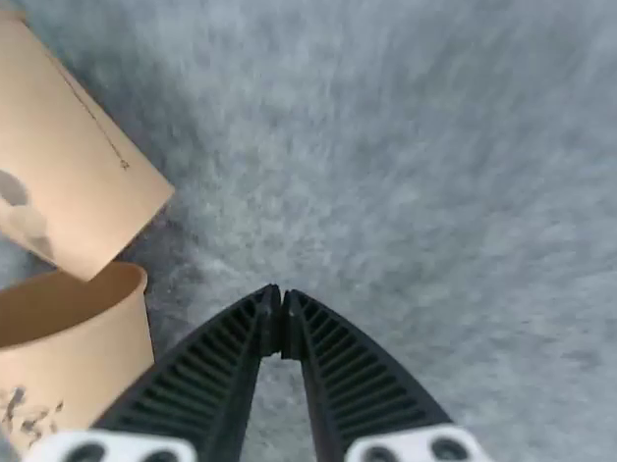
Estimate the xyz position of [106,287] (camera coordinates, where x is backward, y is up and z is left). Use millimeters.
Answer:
(-209, -26, 94)

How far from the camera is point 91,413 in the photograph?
0.550 feet

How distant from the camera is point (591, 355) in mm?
237

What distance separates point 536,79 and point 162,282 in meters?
0.205

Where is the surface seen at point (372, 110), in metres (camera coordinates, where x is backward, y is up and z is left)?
(-0.209, 0.057, -0.030)

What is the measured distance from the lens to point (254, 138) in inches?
8.19

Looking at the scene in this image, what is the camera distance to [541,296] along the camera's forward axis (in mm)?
229

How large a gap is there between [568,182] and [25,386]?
24.8 cm

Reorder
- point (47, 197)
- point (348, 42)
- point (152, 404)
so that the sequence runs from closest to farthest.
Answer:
point (152, 404) < point (47, 197) < point (348, 42)

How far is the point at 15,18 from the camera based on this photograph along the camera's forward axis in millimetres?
158

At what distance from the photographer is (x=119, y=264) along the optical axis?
209mm

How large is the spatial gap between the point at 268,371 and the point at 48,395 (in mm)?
102

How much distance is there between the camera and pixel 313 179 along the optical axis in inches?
8.37

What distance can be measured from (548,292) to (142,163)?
0.674 feet

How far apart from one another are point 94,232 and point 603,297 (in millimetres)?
245

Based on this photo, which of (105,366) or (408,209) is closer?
(105,366)

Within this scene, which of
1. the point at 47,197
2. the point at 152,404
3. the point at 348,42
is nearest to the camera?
the point at 152,404

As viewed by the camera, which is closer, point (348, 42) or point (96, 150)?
point (96, 150)

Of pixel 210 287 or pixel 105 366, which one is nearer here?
pixel 105 366

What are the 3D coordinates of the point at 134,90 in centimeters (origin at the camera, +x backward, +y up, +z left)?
(-20.2, 6.3, 7.8)

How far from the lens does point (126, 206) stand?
163mm

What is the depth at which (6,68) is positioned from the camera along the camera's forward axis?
14.6 cm

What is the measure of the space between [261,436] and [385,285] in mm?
104
